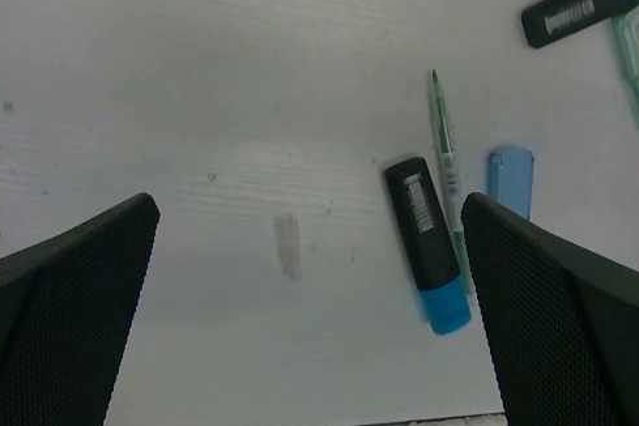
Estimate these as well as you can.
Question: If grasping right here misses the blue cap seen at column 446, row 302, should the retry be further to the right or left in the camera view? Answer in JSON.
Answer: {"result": "right"}

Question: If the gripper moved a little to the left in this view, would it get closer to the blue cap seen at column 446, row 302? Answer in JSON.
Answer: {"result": "no"}

